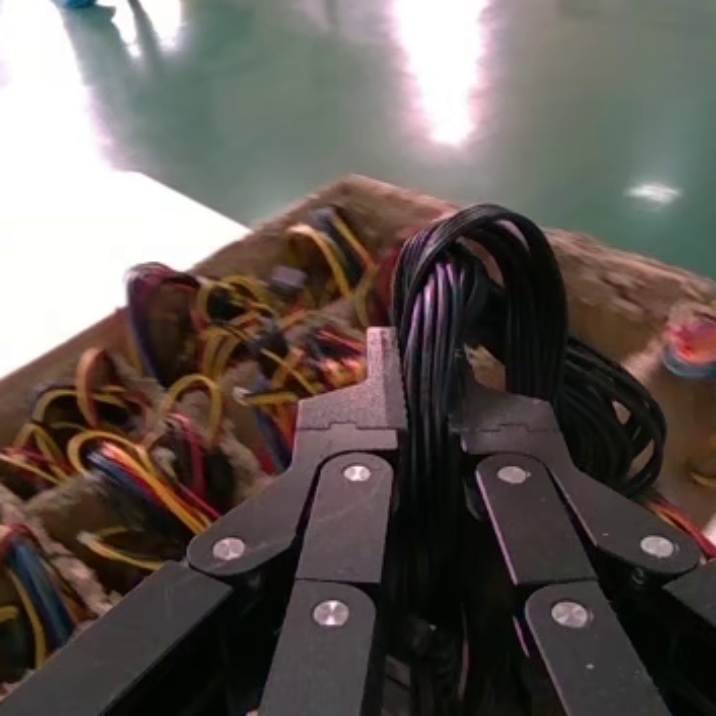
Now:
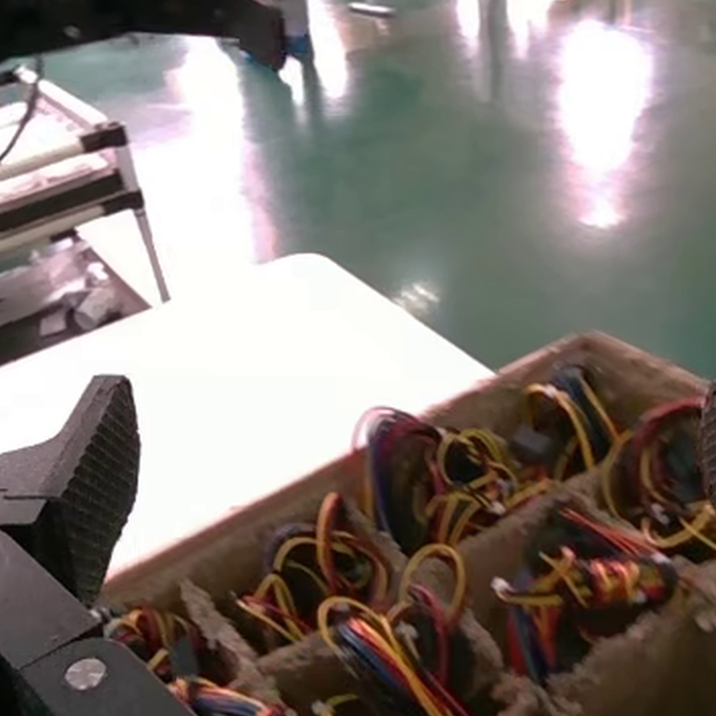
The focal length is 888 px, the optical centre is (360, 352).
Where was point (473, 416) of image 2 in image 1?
[237, 266]
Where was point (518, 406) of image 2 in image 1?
[281, 252]
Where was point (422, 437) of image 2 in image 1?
[181, 285]
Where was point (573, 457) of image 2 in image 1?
[333, 291]
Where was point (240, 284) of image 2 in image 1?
[53, 205]
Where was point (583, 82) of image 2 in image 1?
out of view
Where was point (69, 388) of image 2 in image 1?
out of view
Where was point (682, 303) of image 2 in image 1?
[520, 198]
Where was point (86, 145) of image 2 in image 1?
out of view
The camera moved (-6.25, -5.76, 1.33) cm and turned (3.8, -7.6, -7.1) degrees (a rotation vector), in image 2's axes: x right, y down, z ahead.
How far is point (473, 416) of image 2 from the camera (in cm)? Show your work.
Same point in image 1: (237, 266)
Lens distortion: small
With the camera's turn undone = (237, 266) rotated by (-3.8, 7.6, 7.1) degrees = (363, 318)
Parallax in x = 363 - 473 = -110 px
Pixels from centre = 363 - 360 = 3 px
Depth = (focal length * move right - pixels from centre * move ahead) / parallax = (888 * (-6.25) - 3 * 1.33) / (-110) = (-5550 - 3.99) / (-110) = -5553.99 / (-110) = 50.5 cm
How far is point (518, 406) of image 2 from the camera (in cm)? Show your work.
Same point in image 1: (281, 252)
Lens distortion: small
With the camera's turn undone = (281, 252) rotated by (-3.8, 7.6, 7.1) degrees = (408, 310)
Parallax in x = 408 - 518 = -110 px
Pixels from centre = 408 - 360 = 48 px
Depth = (focal length * move right - pixels from centre * move ahead) / parallax = (888 * (-6.25) - 48 * 1.33) / (-110) = (-5550 - 63.84) / (-110) = -5613.84 / (-110) = 51.0 cm
